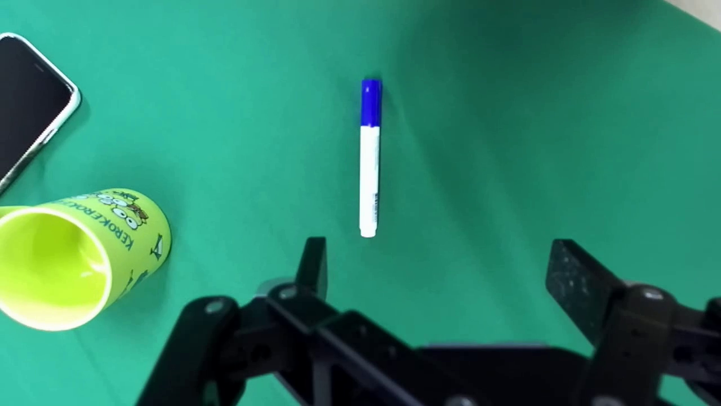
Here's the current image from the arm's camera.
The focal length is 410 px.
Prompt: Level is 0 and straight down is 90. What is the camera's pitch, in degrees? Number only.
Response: 79

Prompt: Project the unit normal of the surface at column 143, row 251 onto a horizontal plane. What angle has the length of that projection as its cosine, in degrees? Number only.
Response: 1

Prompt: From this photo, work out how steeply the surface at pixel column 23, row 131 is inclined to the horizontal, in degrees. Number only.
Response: 1

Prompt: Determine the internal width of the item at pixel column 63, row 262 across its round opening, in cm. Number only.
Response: 8

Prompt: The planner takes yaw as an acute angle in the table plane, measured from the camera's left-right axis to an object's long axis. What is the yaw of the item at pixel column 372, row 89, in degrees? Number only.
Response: 89

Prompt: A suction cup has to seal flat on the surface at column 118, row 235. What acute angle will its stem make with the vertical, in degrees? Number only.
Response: 90

